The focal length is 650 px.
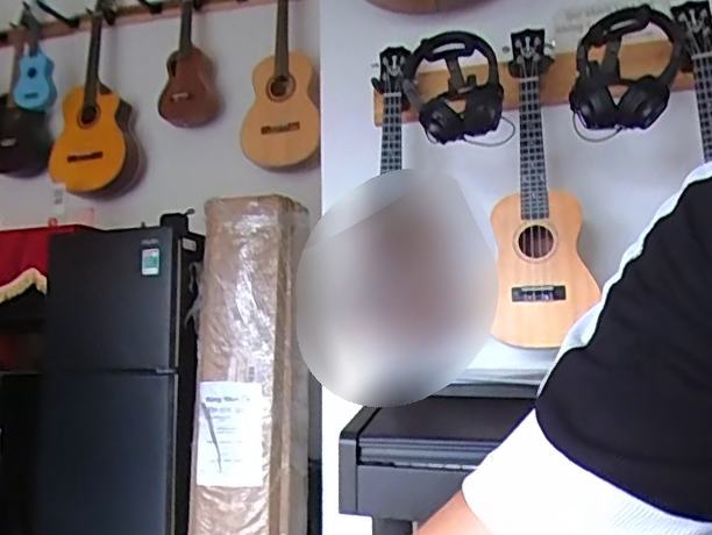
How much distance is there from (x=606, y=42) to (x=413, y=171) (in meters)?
0.391

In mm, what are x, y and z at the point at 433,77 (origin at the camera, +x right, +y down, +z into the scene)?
(142, -350, 1191)

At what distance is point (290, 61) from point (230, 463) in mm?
1465

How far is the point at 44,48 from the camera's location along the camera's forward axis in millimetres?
2439

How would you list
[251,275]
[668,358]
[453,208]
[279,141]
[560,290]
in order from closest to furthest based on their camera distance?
[668,358] < [560,290] < [453,208] < [251,275] < [279,141]

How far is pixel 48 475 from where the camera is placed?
2.014m

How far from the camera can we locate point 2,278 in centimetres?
219.0

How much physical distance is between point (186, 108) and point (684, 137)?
1609 mm

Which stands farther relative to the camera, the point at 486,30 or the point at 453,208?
the point at 453,208

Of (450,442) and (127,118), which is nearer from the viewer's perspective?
(450,442)

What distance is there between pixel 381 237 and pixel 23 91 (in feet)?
5.576

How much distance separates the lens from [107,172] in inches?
96.14

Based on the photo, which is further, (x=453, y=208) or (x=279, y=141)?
(x=279, y=141)

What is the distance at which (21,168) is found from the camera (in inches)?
100.53

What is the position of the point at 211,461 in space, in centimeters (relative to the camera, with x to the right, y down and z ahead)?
(-41.0, 54.8, 183.2)

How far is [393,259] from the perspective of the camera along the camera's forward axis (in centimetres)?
132.6

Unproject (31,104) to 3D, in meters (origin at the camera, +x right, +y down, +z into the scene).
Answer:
(-1.151, -0.580, 2.299)

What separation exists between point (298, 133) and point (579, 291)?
140.0 centimetres

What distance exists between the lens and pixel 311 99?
2520 millimetres

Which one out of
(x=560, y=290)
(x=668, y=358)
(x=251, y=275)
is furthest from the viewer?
(x=251, y=275)

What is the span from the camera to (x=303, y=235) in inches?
78.72

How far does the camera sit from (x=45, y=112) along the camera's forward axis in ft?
7.545

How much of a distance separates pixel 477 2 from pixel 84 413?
1.612m
